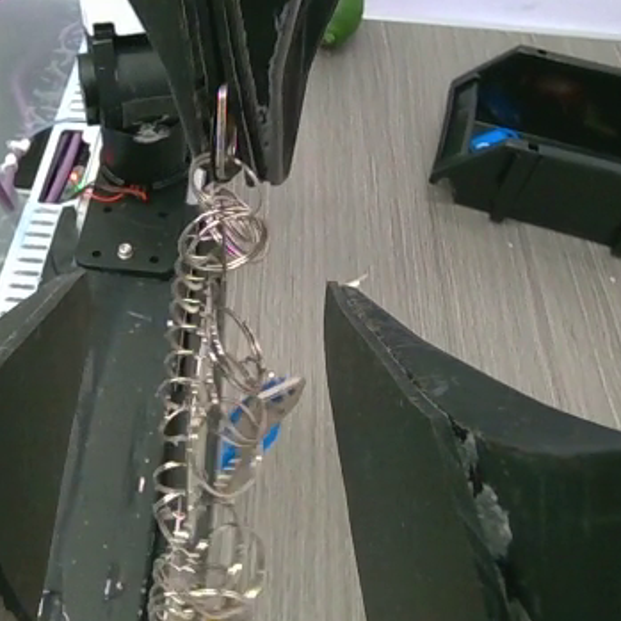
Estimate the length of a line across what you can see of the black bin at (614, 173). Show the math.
Real size: about 13.2 cm
Edges: (567, 234), (607, 66)
Size in pixels = sqrt((607 - 567)^2 + (234 - 66)^2) = 173 px
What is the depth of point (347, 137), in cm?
57.6
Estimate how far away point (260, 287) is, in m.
0.478
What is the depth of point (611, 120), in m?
0.545
